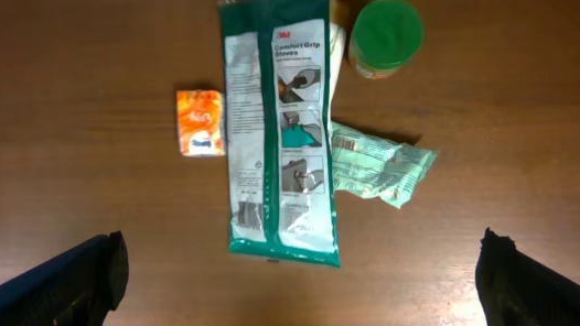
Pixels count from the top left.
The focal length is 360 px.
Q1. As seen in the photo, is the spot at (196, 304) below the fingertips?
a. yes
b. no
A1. a

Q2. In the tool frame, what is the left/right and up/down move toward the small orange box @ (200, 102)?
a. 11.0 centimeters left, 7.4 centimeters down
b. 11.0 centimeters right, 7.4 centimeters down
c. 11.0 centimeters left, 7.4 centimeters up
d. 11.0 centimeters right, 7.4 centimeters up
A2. a

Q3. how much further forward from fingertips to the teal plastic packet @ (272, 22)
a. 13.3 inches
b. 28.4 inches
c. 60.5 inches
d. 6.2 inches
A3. a

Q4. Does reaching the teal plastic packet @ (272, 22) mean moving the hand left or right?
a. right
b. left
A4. b

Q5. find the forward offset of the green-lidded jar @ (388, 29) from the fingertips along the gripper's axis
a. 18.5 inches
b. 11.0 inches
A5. b

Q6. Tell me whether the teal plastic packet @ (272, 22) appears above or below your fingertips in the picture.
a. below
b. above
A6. b

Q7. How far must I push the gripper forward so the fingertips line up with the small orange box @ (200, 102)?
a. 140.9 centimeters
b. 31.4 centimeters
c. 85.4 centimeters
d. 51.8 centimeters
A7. b

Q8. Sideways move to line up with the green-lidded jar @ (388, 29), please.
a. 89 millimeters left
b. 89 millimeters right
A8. b

